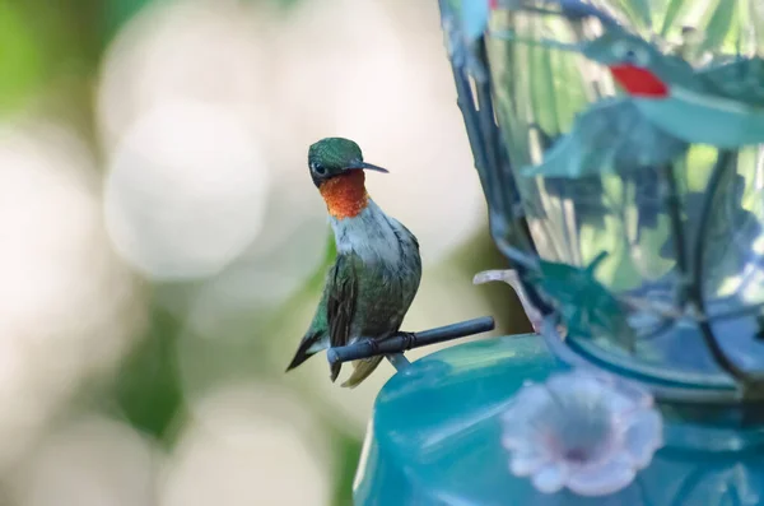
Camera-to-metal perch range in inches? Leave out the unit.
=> 16.5
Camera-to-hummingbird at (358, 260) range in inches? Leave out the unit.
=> 16.3
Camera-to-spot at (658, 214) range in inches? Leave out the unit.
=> 14.8
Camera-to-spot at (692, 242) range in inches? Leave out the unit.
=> 14.4
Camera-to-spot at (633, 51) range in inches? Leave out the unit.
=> 12.9
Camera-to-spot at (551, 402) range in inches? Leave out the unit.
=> 14.0
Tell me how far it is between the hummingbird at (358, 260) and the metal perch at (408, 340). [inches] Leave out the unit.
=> 1.2
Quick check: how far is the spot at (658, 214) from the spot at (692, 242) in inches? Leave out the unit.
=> 0.6
